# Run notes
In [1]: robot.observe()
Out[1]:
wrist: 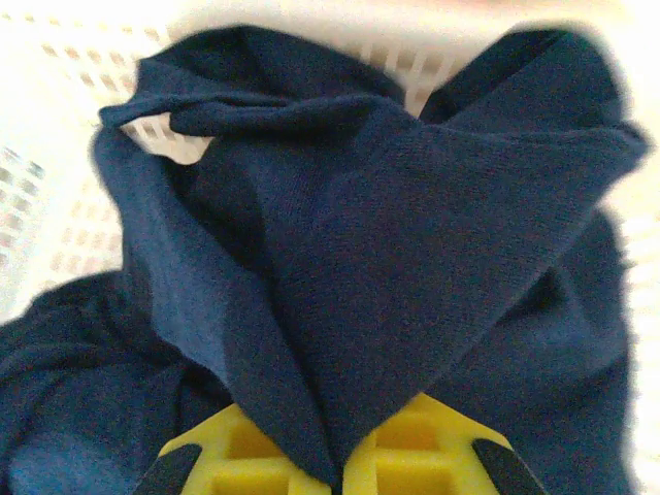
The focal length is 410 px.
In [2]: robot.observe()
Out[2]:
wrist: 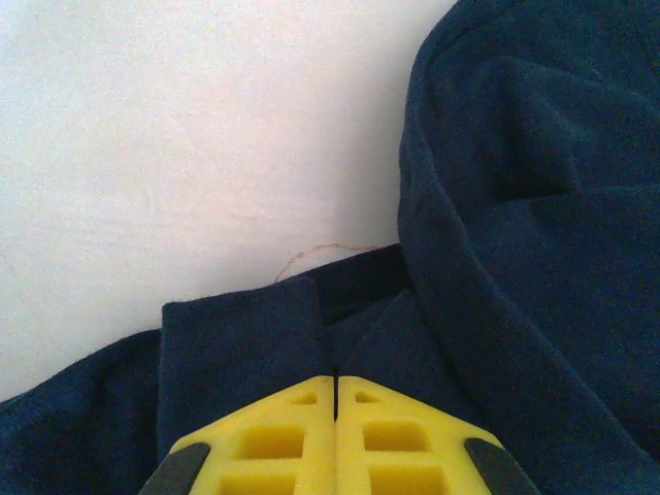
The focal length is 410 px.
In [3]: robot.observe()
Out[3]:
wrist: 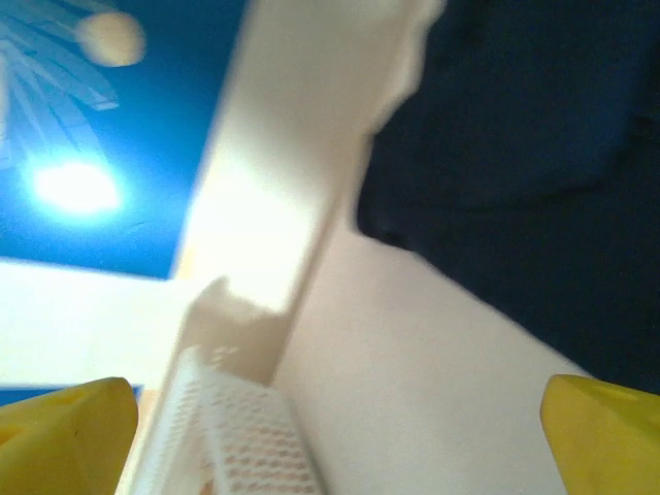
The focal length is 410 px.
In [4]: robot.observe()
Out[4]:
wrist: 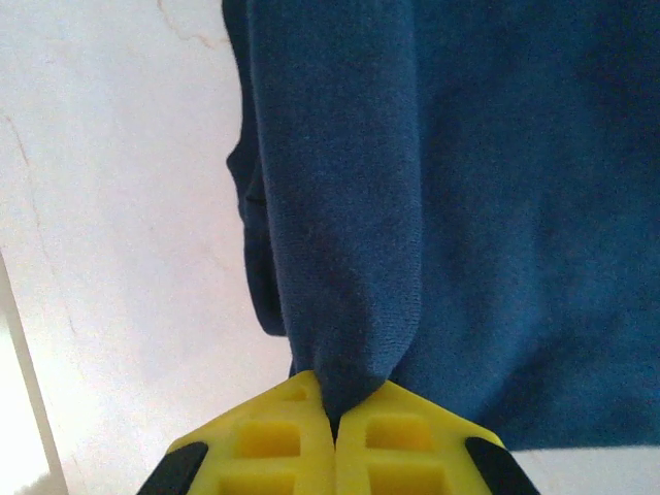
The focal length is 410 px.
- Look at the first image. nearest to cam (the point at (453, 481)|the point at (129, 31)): point at (453, 481)
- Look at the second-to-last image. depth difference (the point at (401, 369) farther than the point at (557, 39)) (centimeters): 7.2
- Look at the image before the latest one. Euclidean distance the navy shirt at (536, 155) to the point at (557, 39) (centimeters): 6.6
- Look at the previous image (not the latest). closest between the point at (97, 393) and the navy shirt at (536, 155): point at (97, 393)
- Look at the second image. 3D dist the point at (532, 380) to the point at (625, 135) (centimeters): 11.6
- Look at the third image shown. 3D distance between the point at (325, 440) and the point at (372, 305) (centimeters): 13.0
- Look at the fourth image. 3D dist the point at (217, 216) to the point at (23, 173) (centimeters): 18.8
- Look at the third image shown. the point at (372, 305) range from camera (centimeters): 33.1
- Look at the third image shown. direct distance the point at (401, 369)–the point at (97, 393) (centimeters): 23.9
